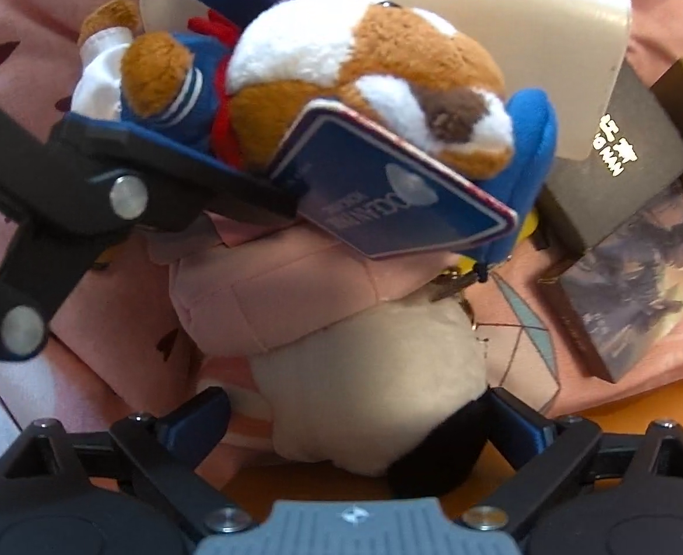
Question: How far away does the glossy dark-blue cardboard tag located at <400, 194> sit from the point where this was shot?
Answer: 8 centimetres.

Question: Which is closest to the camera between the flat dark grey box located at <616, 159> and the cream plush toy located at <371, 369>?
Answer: The cream plush toy.

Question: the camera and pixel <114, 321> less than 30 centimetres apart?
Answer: Yes.

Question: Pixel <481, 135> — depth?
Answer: 7 centimetres.

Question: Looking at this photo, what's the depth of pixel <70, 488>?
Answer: 5 centimetres.

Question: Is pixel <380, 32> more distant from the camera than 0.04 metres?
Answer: Yes.

